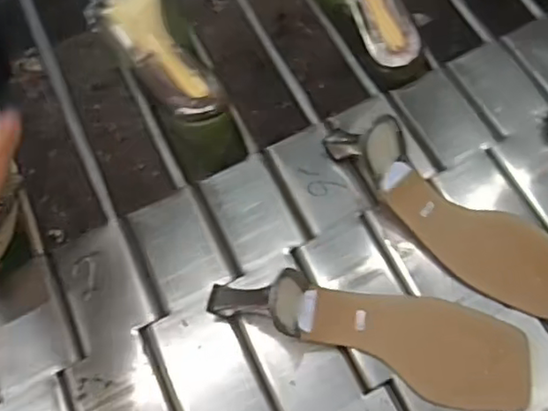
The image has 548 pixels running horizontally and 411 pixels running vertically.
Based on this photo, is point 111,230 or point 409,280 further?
point 111,230

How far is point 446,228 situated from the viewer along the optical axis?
1.592 feet

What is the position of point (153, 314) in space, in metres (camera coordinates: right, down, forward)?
(-0.091, 0.084, 0.507)

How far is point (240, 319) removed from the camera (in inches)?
19.30

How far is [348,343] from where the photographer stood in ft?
1.54

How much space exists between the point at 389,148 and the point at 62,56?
0.53 m

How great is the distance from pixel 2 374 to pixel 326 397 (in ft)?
0.79

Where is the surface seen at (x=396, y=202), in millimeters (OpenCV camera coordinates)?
(100, -3, 495)

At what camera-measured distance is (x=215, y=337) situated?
48.5cm

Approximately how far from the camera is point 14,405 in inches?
19.30

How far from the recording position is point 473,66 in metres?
0.56

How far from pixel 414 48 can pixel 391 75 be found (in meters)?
0.03

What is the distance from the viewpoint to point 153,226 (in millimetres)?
537

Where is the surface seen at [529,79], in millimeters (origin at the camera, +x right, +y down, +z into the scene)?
(238, -118, 545)

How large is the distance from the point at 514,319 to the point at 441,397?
0.08 metres

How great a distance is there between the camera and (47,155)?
830 mm

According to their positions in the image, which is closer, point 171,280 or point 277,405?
point 277,405

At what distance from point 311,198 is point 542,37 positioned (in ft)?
0.92

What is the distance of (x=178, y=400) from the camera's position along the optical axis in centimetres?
47.2

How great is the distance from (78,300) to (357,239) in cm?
22.4
